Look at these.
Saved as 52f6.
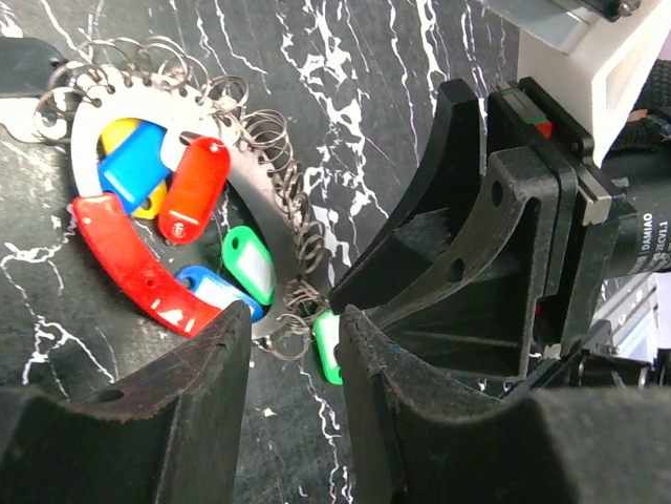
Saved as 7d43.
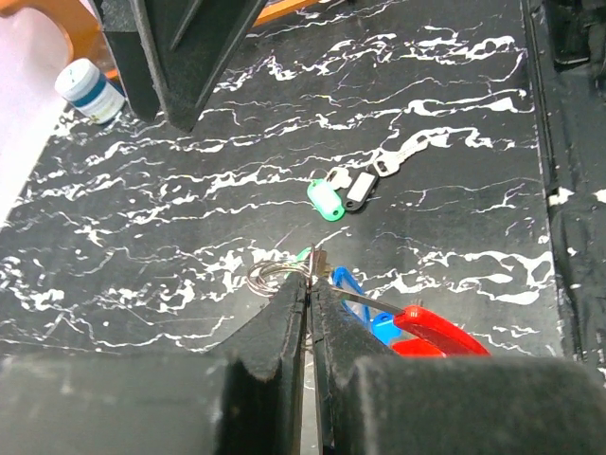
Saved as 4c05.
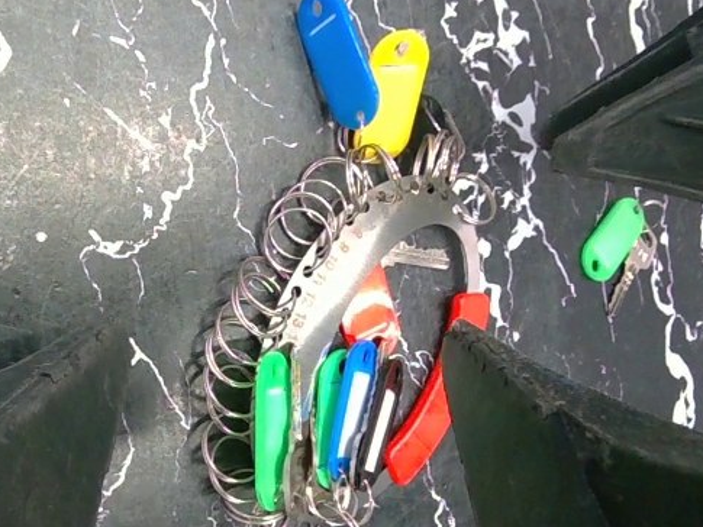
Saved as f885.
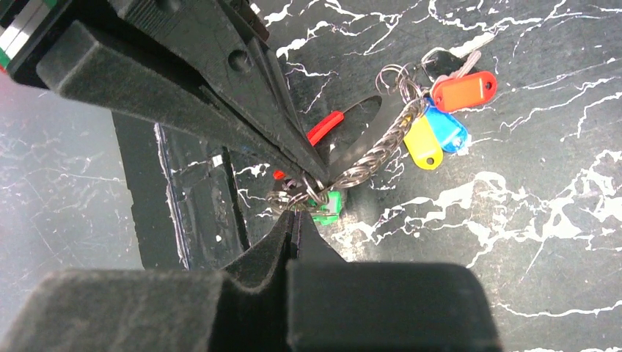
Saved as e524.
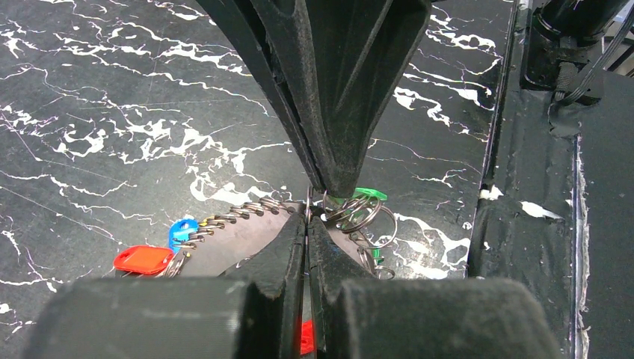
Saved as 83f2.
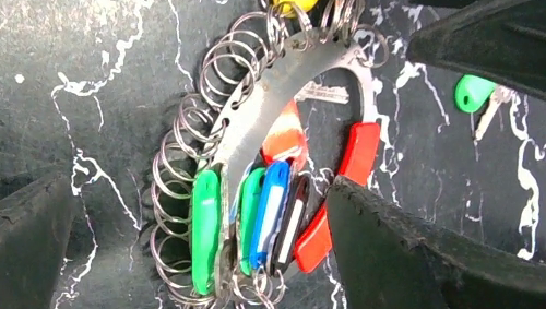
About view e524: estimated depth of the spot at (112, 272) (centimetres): 22.6
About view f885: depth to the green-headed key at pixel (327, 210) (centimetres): 18.5
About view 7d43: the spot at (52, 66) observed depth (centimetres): 71.1
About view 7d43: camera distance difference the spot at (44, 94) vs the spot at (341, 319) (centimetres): 60.1
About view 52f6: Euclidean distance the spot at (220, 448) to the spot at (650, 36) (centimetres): 14.8
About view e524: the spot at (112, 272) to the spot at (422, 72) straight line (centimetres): 31.6
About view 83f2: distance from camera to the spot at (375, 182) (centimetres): 26.3
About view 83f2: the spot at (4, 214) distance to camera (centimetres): 9.8
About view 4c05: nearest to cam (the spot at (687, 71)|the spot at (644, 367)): spot at (687, 71)
